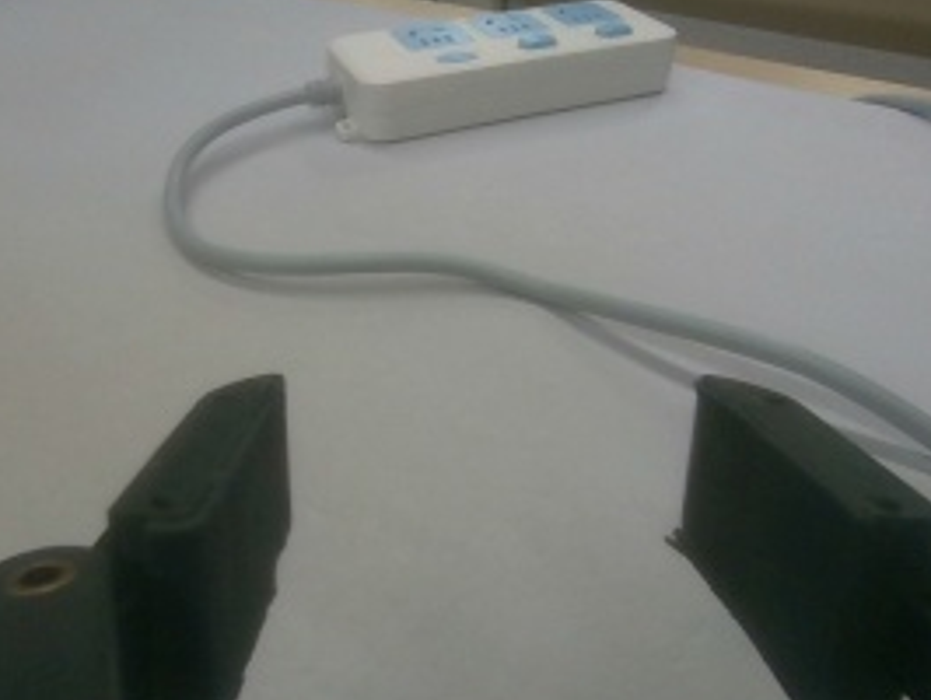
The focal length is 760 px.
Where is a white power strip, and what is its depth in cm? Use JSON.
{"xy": [432, 75], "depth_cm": 33.9}
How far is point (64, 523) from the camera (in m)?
0.193
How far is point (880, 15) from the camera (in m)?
1.357
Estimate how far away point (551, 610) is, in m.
0.173
